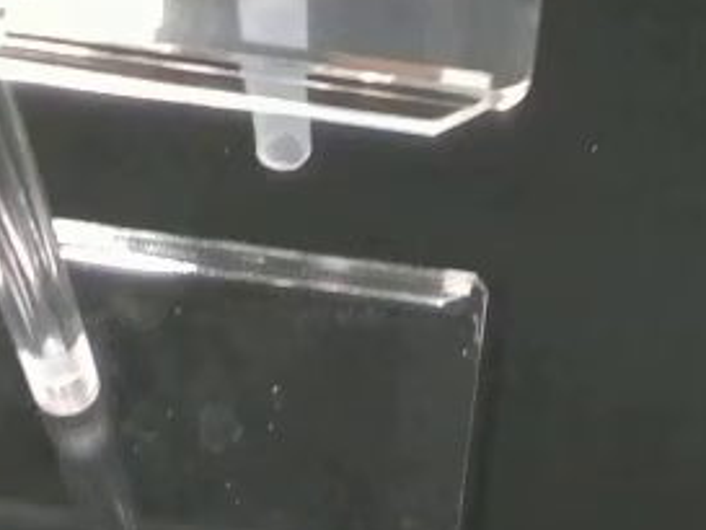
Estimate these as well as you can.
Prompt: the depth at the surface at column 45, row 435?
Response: Approximately 39.0 centimeters.

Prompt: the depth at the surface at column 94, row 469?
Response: Approximately 38.5 centimeters.

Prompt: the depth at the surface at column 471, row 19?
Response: Approximately 21.9 centimeters.

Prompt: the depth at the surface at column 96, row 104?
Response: Approximately 44.9 centimeters.

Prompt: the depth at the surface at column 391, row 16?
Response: Approximately 22.0 centimeters.

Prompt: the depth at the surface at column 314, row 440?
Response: Approximately 39.0 centimeters.

